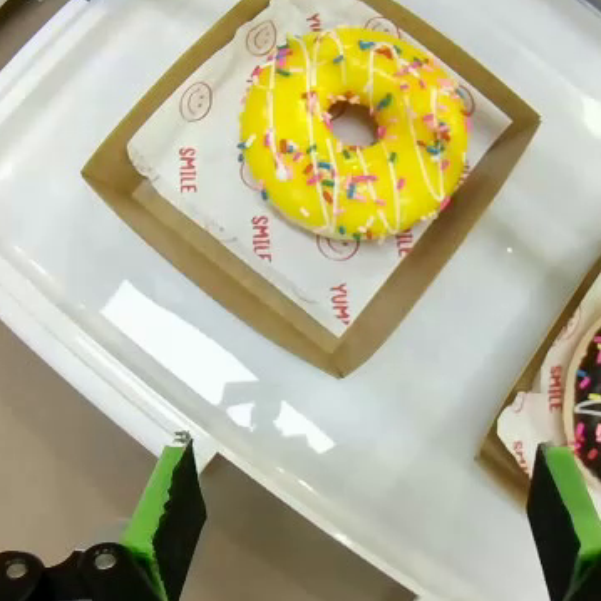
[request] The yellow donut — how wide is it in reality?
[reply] 0.09 meters
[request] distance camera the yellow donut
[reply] 0.23 meters
